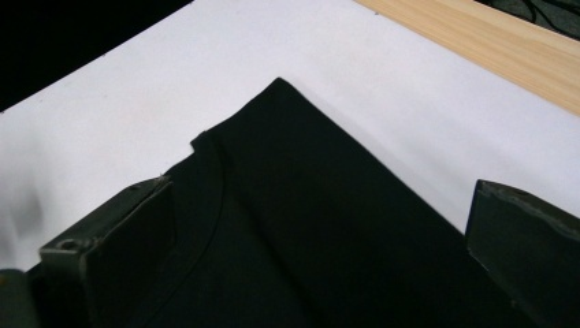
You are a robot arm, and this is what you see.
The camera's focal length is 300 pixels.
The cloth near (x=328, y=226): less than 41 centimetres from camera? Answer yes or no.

yes

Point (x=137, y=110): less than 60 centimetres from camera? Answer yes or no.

yes

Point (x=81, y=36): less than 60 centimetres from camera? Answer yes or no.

yes

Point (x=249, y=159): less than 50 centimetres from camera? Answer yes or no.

yes

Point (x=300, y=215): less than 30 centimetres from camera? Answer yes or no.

yes

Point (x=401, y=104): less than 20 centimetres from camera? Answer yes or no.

no

